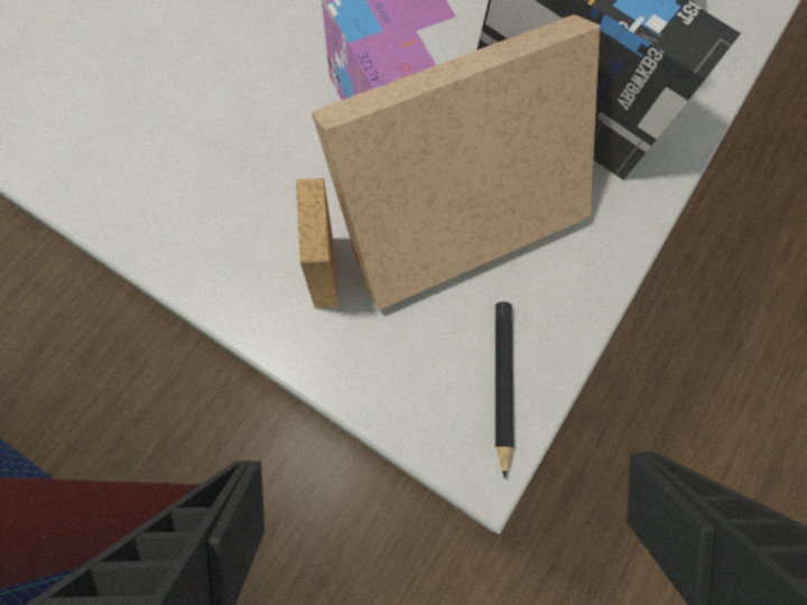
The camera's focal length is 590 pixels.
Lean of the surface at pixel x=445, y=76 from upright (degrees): 60°
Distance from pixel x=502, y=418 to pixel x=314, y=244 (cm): 14.5 cm
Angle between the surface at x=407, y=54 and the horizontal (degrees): 0°
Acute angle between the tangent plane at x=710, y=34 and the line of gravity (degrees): 90°
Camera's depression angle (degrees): 72°
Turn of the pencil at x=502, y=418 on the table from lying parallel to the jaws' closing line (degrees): 86°
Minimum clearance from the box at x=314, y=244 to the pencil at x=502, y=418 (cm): 9.6 cm
